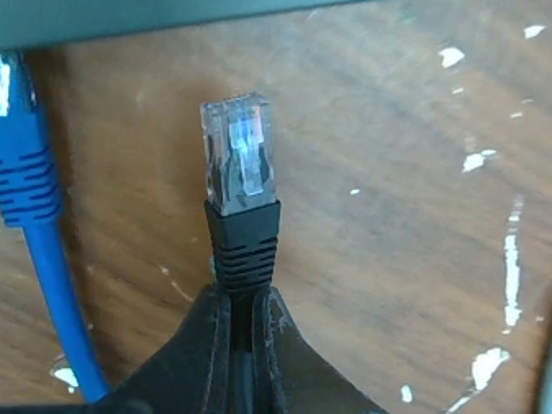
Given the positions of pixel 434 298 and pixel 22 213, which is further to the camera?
pixel 434 298

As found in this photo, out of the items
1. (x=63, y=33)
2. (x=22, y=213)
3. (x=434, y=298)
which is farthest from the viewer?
(x=434, y=298)

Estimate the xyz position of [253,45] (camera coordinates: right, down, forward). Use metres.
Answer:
(-0.005, -0.034, 0.134)

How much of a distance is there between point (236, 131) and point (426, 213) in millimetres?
60

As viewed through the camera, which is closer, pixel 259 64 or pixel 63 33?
pixel 63 33

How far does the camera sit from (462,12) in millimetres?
141

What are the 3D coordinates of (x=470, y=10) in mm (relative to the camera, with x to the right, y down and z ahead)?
(42, -42, 141)

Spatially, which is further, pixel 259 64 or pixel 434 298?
pixel 434 298

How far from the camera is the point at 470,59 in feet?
0.475

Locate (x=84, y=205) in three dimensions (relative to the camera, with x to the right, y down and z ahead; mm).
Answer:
(-42, 0, 138)

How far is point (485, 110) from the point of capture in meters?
0.150

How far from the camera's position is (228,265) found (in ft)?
0.424

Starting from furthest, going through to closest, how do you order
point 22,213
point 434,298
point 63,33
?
point 434,298 > point 22,213 > point 63,33

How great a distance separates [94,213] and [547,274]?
115 millimetres

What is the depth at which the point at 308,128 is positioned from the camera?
0.142 m

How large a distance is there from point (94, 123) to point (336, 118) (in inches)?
2.05

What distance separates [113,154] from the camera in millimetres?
136

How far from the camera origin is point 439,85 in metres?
0.145

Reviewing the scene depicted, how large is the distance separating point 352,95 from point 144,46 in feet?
0.150

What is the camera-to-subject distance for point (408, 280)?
0.161m

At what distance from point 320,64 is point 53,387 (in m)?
0.098

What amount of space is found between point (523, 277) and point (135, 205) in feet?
0.328

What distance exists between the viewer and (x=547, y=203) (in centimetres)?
16.2
